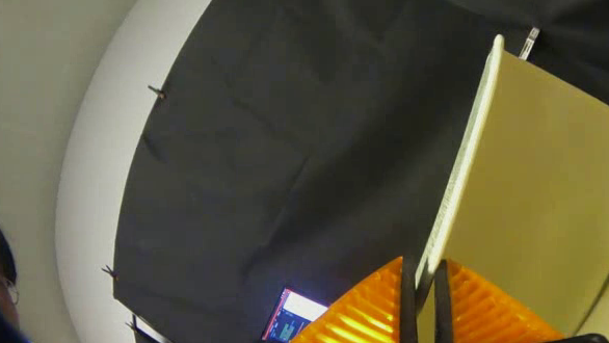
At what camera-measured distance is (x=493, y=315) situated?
3.45 inches

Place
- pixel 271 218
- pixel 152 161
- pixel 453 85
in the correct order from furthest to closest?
pixel 152 161 → pixel 271 218 → pixel 453 85

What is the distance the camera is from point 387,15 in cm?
93.0

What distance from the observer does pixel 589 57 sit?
634 mm

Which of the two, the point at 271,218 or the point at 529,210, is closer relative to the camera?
the point at 529,210

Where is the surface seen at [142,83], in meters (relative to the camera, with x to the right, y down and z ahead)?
(-0.877, -0.448, 1.584)

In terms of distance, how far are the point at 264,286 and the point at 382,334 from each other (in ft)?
3.192

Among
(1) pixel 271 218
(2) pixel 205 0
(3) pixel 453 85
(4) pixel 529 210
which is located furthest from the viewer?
(2) pixel 205 0

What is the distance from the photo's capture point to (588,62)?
64.2 centimetres

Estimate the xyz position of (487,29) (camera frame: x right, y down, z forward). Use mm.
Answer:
(503, -466, 788)

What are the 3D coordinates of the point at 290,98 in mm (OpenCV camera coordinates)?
(-49, -248, 1020)

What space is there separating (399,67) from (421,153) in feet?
0.962

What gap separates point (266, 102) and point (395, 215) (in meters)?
0.548

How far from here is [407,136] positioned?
0.867 m

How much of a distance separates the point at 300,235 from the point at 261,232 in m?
0.126

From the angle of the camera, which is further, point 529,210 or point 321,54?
point 321,54

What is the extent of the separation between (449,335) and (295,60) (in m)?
1.056

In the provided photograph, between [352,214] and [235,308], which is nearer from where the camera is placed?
[352,214]

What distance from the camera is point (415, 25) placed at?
2.908 feet

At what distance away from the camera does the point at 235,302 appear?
102.1 centimetres

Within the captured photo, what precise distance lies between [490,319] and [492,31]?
0.980 m

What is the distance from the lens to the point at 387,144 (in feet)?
2.912

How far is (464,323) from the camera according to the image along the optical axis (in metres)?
0.088
